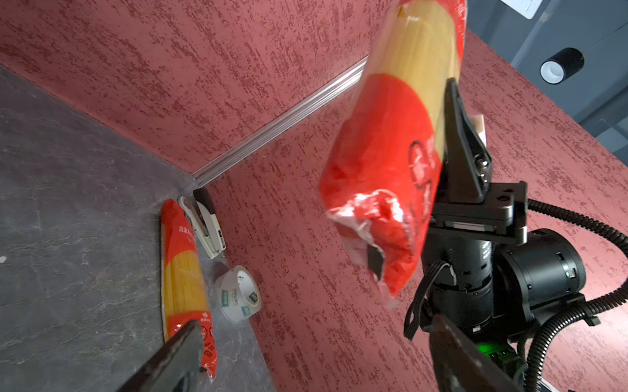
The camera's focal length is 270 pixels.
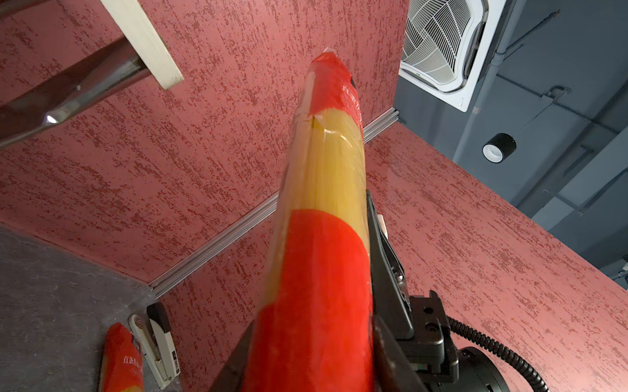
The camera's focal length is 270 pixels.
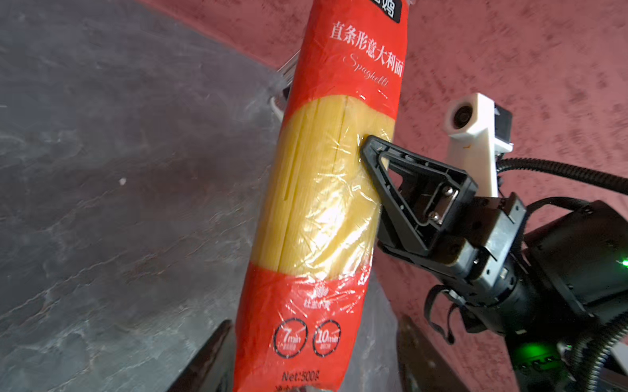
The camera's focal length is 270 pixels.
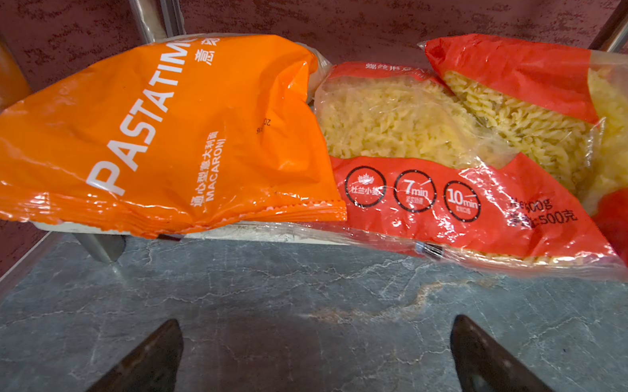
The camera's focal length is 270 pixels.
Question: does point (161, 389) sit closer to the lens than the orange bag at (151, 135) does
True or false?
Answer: true

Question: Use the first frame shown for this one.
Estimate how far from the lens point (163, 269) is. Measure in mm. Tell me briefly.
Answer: Around 448 millimeters.

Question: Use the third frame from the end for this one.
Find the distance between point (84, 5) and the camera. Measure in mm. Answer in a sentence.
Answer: I'd say 339 millimeters.

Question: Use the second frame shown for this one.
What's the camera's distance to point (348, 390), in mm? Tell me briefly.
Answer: Maybe 63 millimeters.

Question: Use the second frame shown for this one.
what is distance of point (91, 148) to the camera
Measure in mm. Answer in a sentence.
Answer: Its depth is about 460 millimeters.

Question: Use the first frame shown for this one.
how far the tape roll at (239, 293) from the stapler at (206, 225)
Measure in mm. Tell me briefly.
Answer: About 162 millimeters.

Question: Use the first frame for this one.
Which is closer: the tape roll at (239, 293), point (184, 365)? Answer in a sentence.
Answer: Point (184, 365) is nearer.

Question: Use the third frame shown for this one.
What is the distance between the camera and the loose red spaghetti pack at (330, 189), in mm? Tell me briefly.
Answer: Estimated at 168 millimeters.

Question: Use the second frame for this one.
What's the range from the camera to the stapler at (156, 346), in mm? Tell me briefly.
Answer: Maybe 585 millimeters.

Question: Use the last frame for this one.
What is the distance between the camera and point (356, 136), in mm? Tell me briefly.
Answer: 172 millimeters.

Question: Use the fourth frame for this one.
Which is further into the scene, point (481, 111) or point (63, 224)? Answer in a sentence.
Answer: Point (481, 111), it's more distant.

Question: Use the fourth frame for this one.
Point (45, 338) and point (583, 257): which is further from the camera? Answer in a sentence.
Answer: That's point (45, 338).

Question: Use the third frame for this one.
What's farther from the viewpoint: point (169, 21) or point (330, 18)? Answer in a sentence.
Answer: The farther one is point (169, 21).

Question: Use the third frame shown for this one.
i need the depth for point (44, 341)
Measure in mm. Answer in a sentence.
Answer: It's roughly 185 millimeters from the lens.

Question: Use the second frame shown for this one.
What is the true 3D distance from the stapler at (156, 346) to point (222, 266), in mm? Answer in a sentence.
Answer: It comes to 258 millimeters.

